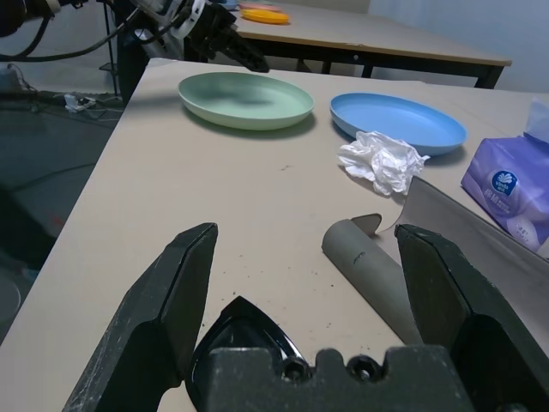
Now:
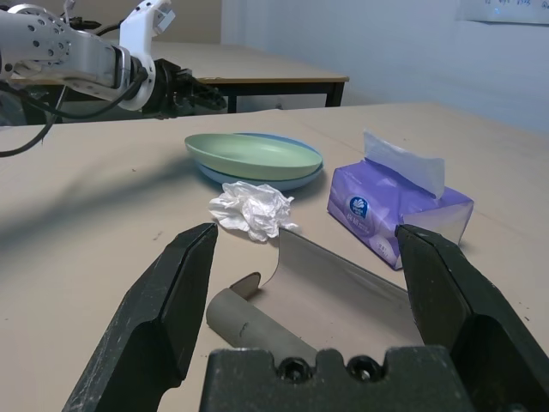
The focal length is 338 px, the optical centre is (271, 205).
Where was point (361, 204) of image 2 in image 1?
[508, 179]
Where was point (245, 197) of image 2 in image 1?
[378, 148]
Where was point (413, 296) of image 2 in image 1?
on the gripper
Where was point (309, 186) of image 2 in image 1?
[444, 157]
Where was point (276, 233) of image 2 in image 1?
[403, 188]
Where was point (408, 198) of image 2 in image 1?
out of view
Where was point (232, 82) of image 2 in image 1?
[373, 51]
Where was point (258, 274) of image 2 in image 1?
[380, 216]
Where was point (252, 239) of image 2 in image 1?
[376, 191]
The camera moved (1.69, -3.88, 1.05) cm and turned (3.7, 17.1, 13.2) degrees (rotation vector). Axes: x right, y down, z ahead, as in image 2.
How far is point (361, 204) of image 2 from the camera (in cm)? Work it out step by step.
In image 1: (508, 179)
Lens distortion: small
With the camera's turn undone = (508, 179) rotated by (-3.7, -17.1, -13.2) degrees = (373, 168)
Shift in y = 168 − 204 = -36 px
Pixels from centre = 168 − 205 = -37 px
Depth = (focal length × move down − pixels from centre × move ahead) ÷ shift = (338 × (-3.88) − (-37) × 1.05) ÷ (-36) = (-1311.44 − (-38.85)) ÷ (-36) = -1272.59 ÷ (-36) = 35.3 cm
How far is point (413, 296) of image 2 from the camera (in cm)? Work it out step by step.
In image 1: it moves with the camera, so can't triangulate
Depth by eye ≈ 10.7 cm
